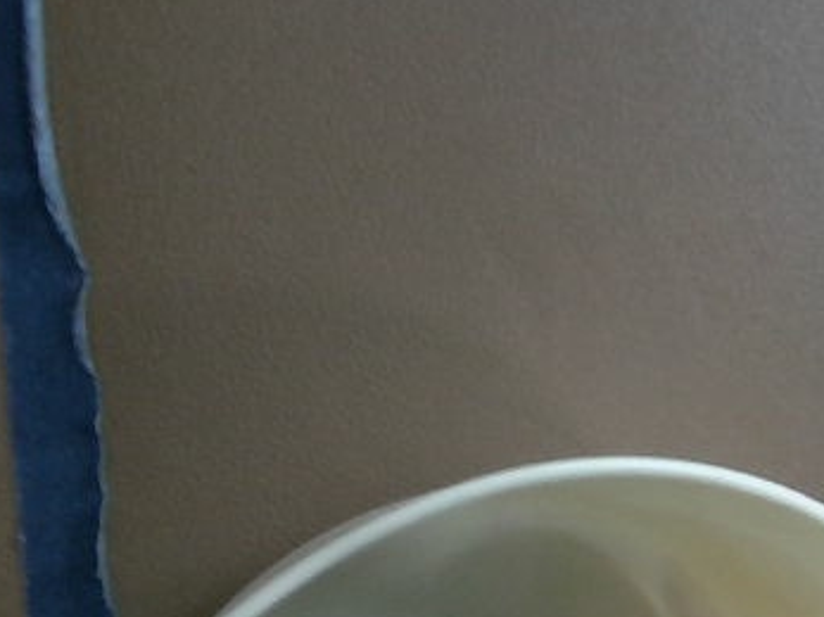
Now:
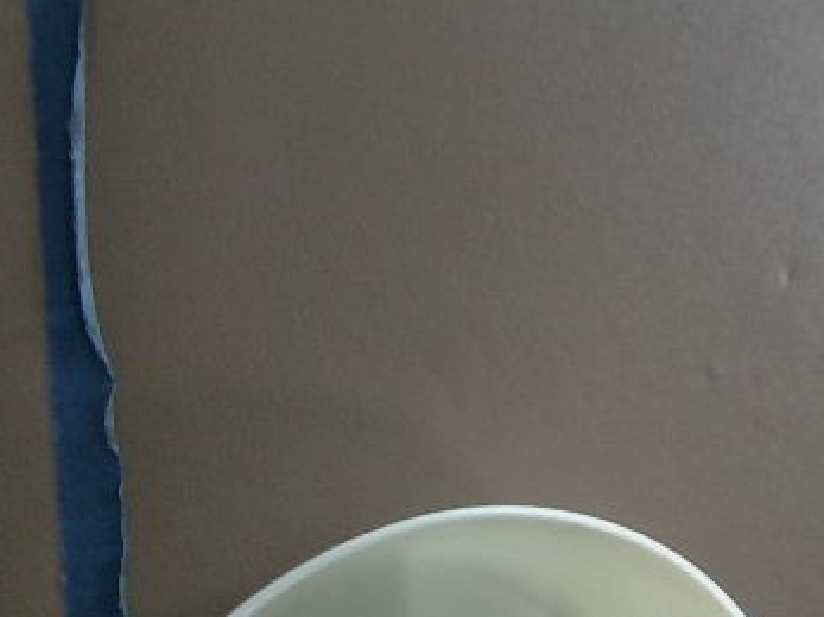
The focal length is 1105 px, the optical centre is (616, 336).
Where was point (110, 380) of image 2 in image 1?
[80, 273]
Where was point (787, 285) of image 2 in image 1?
out of view
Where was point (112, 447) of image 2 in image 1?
[85, 363]
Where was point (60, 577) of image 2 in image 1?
[16, 536]
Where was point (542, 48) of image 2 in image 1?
out of view
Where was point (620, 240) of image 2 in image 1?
[754, 107]
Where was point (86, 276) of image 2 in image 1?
[46, 128]
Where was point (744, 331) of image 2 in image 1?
out of view
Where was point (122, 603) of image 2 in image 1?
[101, 572]
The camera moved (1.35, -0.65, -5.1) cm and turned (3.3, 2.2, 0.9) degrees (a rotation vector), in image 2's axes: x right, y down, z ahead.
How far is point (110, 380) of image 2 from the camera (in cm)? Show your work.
Same point in image 1: (80, 273)
Lens distortion: small
With the camera's turn undone = (80, 273) rotated by (-3.3, -2.2, -0.9) degrees = (27, 345)
Parallax in x = 27 - 110 = -83 px
Pixels from centre = 27 - 616 = -589 px
Depth = (focal length × move right - pixels from centre × move ahead) / parallax = (1105 × 1.35 - (-589) × (-5.1)) / (-83) = (1491.75 - 3003.9) / (-83) = -1512.15 / (-83) = 18.2 cm
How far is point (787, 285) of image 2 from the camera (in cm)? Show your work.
Same point in image 1: out of view, so can't triangulate
Depth by eye ≈ 24.3 cm
